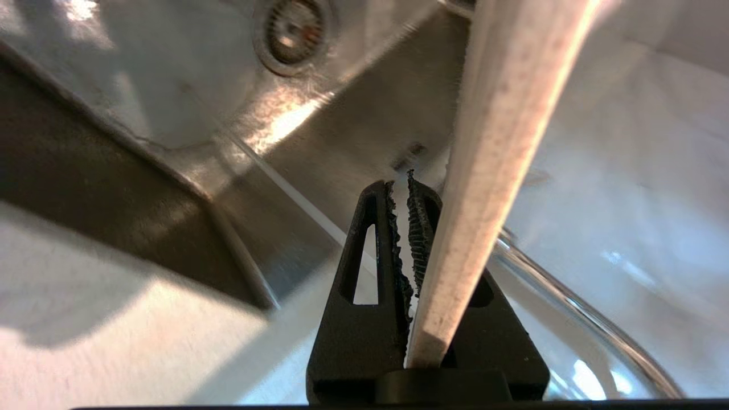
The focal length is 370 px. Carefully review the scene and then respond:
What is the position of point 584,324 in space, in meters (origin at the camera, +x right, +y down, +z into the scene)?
(0.230, 0.124, 0.373)

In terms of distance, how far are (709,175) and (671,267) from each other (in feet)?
0.467

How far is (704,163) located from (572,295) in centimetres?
28.0

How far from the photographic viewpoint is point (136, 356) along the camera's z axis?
30.1cm

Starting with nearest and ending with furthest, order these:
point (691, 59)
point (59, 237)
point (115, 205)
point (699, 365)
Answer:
point (59, 237) → point (115, 205) → point (699, 365) → point (691, 59)

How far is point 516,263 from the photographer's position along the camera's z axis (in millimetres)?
420

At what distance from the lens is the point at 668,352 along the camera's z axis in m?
0.386

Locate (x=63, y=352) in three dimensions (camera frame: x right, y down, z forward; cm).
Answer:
(-20.8, 10.2, 25.1)

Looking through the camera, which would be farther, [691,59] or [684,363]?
[691,59]

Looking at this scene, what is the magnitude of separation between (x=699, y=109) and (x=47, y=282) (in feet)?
2.439

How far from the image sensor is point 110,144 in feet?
1.226

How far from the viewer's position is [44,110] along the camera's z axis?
303 mm

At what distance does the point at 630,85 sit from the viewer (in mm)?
540

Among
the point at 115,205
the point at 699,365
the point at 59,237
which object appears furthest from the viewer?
the point at 699,365

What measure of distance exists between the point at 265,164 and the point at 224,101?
0.103m

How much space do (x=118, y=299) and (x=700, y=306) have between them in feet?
1.858

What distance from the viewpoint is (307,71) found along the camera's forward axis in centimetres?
50.0

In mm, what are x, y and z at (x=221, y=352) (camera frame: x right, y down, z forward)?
(-147, 153, 378)

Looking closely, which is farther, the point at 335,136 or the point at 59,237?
the point at 335,136

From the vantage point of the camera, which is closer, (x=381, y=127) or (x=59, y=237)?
(x=59, y=237)

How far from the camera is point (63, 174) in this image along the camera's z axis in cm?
26.1

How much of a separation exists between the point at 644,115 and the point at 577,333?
335mm

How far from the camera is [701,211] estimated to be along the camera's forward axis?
44.1 cm
